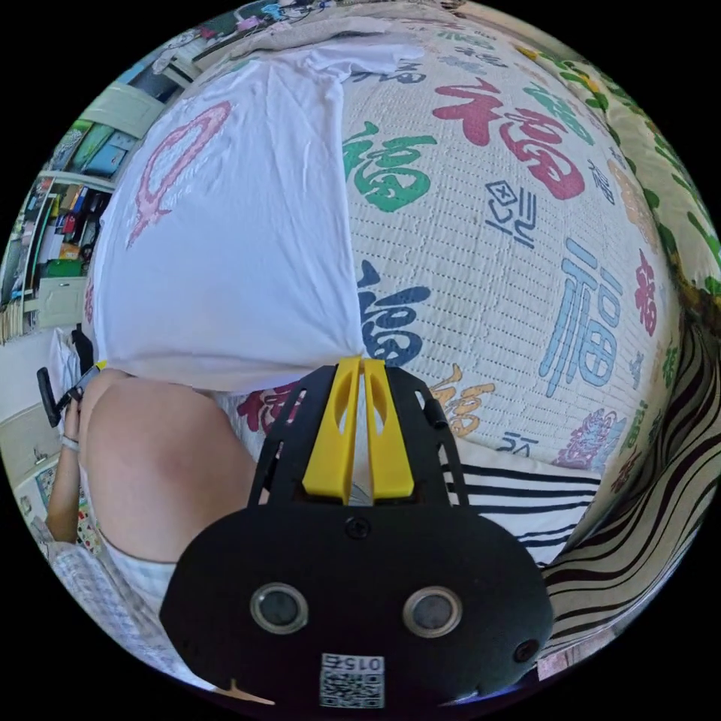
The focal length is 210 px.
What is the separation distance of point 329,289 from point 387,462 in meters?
0.133

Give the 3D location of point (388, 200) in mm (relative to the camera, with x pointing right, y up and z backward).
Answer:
(21, 130, -136)

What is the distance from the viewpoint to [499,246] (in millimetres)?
133

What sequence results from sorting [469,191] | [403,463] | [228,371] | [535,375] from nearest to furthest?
[403,463], [469,191], [535,375], [228,371]

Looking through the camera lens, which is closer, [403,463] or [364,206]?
[403,463]

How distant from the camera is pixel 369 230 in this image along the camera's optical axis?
14.4 cm

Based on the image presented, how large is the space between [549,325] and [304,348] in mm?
215

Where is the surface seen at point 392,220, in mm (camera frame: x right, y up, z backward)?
(23, 112, -140)

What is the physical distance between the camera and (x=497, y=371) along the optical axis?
154mm

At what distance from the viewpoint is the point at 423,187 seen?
13.0cm

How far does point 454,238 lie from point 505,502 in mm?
214

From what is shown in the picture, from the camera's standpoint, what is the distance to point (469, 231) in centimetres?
13.4

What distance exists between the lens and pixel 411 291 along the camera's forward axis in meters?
0.151

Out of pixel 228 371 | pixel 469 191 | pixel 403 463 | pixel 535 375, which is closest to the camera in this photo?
pixel 403 463

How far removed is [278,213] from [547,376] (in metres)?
0.283

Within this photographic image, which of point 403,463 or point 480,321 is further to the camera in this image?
point 480,321

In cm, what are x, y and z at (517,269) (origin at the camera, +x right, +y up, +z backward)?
(12.7, 7.9, -13.4)

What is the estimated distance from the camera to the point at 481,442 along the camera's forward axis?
6.71 inches

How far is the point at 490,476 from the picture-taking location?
13.4 centimetres

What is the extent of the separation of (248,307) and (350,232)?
10.9 centimetres

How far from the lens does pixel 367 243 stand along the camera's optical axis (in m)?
0.147

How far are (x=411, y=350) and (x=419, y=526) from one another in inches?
5.16
